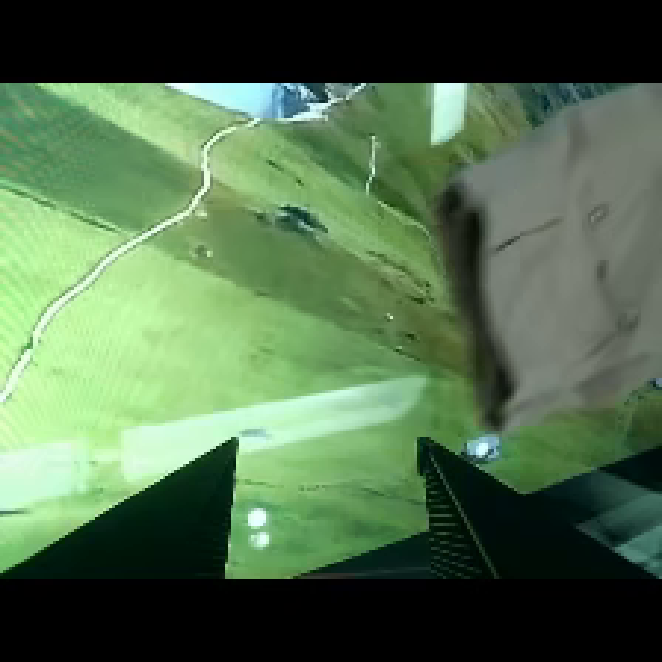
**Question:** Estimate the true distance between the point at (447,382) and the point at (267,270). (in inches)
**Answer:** 4.8 inches

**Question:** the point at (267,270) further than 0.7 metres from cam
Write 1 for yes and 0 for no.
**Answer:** 0

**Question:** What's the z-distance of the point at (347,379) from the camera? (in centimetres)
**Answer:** 32.2 centimetres

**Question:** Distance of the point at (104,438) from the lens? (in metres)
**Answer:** 0.262 metres

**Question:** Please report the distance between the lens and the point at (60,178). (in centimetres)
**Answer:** 23.7 centimetres

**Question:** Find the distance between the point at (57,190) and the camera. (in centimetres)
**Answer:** 23.8 centimetres

